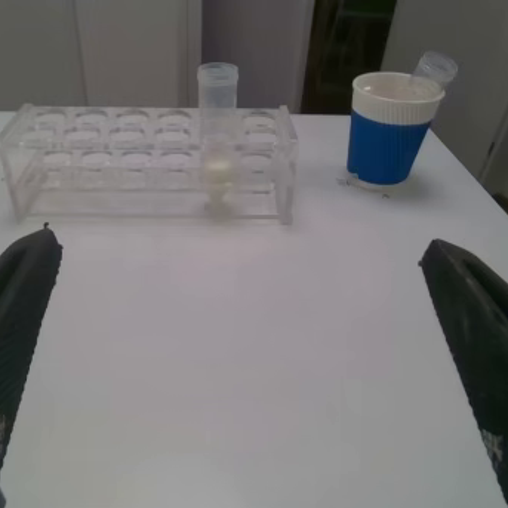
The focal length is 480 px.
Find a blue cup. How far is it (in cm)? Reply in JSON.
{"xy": [379, 165], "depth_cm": 44.2}
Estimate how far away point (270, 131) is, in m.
0.41
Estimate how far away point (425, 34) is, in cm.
139.1
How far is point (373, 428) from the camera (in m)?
0.26
